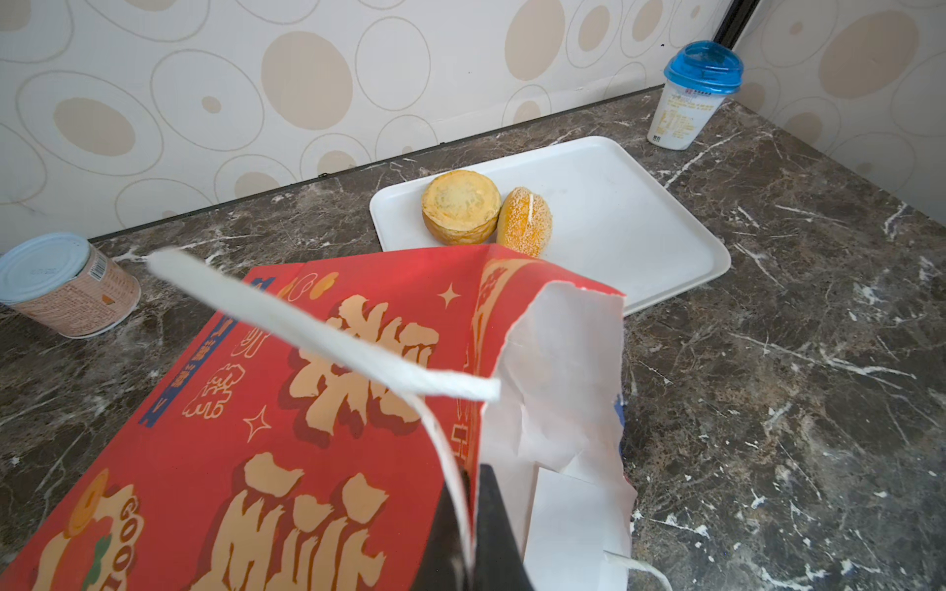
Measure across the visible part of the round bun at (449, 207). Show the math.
Actual size ~ 8.6 cm
Edges: (422, 208), (500, 206)
Size in pixels = sqrt((500 - 422)**2 + (208 - 206)**2) = 78 px
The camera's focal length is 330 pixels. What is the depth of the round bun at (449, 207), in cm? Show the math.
Distance from the camera = focal length * actual size / size in pixels = 330 * 8.6 / 78 = 36.4 cm
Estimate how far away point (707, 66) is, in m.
0.440
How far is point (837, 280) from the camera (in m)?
0.390
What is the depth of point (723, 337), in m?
0.346
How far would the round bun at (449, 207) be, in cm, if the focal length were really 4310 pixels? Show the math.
Distance from the camera = focal length * actual size / size in pixels = 4310 * 8.6 / 78 = 475.2 cm
